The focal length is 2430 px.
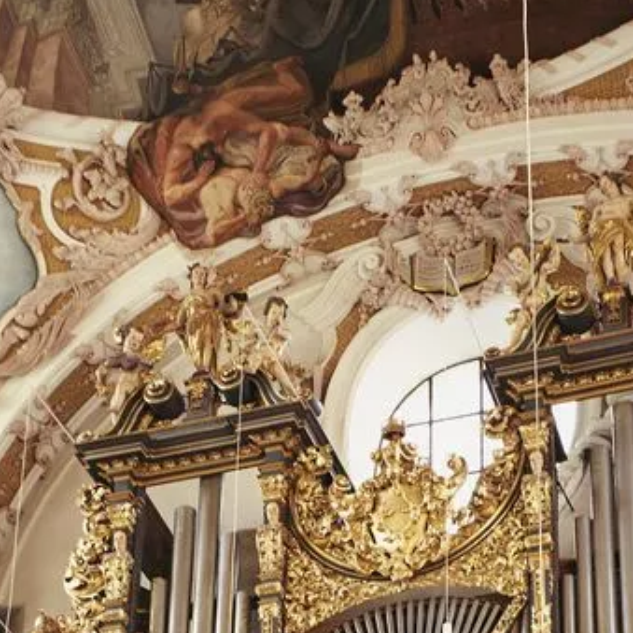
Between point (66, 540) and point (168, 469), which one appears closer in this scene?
point (168, 469)

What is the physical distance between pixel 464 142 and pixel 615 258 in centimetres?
348

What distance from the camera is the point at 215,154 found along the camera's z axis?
61.0 feet

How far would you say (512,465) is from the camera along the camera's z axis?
561 inches

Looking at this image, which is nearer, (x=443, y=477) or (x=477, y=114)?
(x=443, y=477)

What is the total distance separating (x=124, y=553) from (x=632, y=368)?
3.29m

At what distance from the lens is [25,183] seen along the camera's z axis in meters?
18.6

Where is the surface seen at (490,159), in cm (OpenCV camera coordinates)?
(130, -118, 1825)

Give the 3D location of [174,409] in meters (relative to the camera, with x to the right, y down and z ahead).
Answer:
(-0.91, 0.60, 15.66)

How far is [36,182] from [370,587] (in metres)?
5.77

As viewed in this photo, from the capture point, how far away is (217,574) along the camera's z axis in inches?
578

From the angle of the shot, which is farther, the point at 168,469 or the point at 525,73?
the point at 525,73

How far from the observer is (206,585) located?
14.6 m

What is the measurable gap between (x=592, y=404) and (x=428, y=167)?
2801mm

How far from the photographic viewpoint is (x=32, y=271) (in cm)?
1851

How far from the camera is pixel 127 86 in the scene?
18.8 m

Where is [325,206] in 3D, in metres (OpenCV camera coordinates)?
(0.07, -0.84, 18.57)

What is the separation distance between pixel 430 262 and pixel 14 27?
3.70 meters

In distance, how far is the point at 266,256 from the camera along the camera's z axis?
18.6 metres

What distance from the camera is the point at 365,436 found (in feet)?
59.0

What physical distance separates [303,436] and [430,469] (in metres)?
1.02
